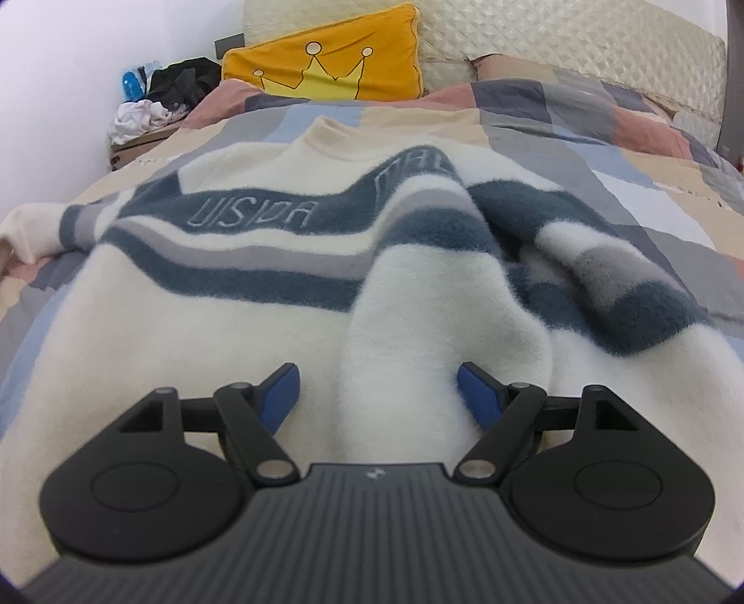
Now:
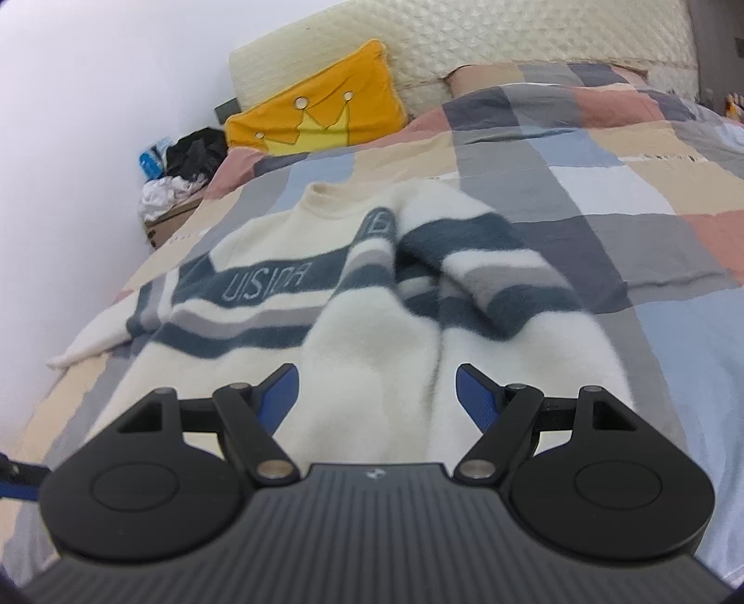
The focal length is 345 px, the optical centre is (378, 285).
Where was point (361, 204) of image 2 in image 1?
[379, 150]
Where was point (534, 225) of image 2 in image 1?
hidden
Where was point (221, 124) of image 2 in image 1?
[218, 58]
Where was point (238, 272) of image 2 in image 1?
[212, 196]
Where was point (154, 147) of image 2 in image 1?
[141, 69]
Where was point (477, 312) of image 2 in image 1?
[587, 312]
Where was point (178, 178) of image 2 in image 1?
[158, 104]
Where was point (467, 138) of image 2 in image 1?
[495, 121]
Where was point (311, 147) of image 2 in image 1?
[312, 95]
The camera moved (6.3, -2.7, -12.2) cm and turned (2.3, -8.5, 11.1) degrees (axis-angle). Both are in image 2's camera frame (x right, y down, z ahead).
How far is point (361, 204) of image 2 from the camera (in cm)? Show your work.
Same point in image 1: (379, 150)
Lens distortion: small
Corrected for the turn = (379, 150) rotated by (-2.3, 8.5, -11.1) degrees = (405, 162)
Parallax in x = 405 − 361 = 44 px
Pixels from centre = 405 − 378 = 27 px
Depth = (focal length × move right − pixels from centre × move ahead) / parallax = (345 × 6.3 − 27 × (-12.2)) / 44 = (2173.5 − (-329.4)) / 44 = 2502.9 / 44 = 56.9 cm
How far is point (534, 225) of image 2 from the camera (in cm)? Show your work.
Same point in image 1: hidden, so can't triangulate
Depth ≈ 40.9 cm
